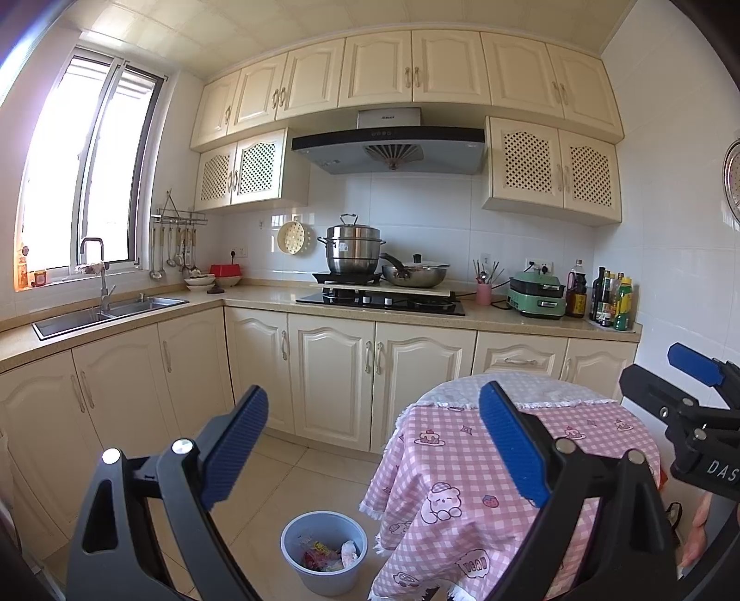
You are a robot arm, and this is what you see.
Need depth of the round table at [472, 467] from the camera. 37.5 cm.
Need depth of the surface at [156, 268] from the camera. 136.2 cm.
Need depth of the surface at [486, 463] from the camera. 38.0 cm.
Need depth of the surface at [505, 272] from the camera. 146.6 cm.
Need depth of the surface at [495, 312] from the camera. 118.8 cm.
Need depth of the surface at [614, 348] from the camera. 88.3 cm.
